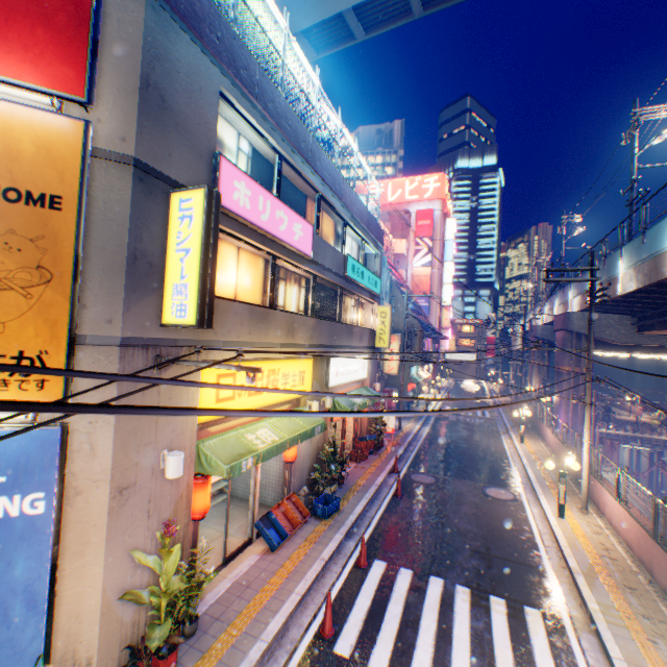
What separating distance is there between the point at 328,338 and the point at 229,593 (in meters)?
8.40

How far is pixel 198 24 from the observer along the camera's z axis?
662 centimetres

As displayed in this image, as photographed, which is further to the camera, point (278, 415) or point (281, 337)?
point (281, 337)

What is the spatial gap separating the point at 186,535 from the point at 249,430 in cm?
259

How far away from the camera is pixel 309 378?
12.1 m

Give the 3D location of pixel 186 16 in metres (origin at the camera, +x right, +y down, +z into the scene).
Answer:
(-2.80, -6.03, 6.33)

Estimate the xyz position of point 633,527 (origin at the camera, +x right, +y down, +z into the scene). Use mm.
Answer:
(9139, 5928, 10172)

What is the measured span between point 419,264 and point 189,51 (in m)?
47.7

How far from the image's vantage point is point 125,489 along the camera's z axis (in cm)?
565

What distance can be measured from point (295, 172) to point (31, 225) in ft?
24.8

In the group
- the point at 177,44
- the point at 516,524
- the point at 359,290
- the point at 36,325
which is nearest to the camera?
the point at 36,325

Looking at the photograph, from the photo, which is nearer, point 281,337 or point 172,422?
point 172,422

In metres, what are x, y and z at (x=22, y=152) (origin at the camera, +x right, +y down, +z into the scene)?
(-4.50, -2.62, 4.83)

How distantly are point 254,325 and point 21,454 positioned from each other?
5.06 meters

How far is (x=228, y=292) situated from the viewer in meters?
8.72

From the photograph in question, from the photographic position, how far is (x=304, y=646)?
22.0 ft

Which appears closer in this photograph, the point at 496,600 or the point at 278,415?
the point at 278,415

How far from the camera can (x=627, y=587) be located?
868 cm

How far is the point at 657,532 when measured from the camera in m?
8.88

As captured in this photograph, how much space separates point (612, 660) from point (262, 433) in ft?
28.4

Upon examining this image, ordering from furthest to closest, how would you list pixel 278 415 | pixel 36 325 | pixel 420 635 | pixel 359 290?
pixel 359 290, pixel 420 635, pixel 36 325, pixel 278 415

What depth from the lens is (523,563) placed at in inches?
384

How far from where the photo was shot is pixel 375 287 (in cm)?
1903
